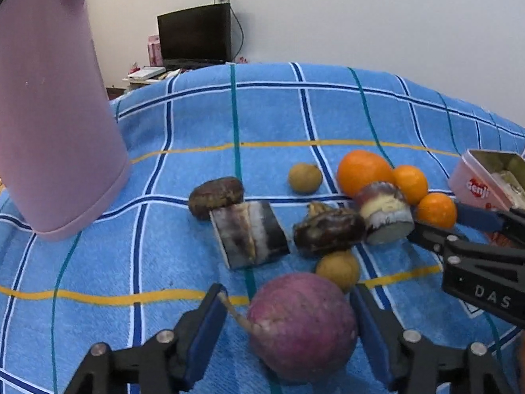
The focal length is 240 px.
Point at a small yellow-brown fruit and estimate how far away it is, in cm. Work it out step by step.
Position in the image: (305, 177)
Endpoints: (288, 178), (322, 178)
Size in the image = 322 − 288 = 34 px
Actual size ≈ 2.8 cm
Distance = focal length × actual size ÷ size in the image = 240 × 2.8 ÷ 34 = 19.8 cm
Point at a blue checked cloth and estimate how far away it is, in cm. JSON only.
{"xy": [142, 266], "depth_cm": 13.4}
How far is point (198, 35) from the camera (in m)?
1.225
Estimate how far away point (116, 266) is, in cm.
13.4
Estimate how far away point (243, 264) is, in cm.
13.4
